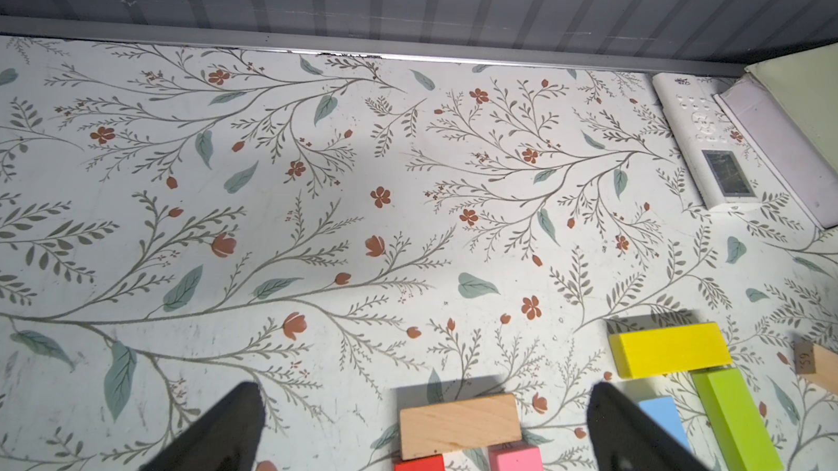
With the white remote as the destination, does the lime green rectangular wooden block near <749, 451> travel closer to the camera or farther from the camera?
Farther.
Which horizontal direction does the light blue block near <659, 408> take toward the plain tan block near <474, 423> in this image, right or left?
Left.
does moving the plain tan block near <474, 423> to the white remote mean bringing it closer to the camera or farther from the camera?
Farther.
Pretend the robot grabs the lime green rectangular wooden block near <749, 451> and brings it to the plain tan block near <474, 423>. Does the gripper carry it left or right in the frame?
Left.
Which is it in the photo: is the white remote up or down from the light blue block near <659, 408>?
Up.
For the white remote, the stationary target, which direction must the plain tan block near <474, 423> be moved horizontally in the image?
Right.
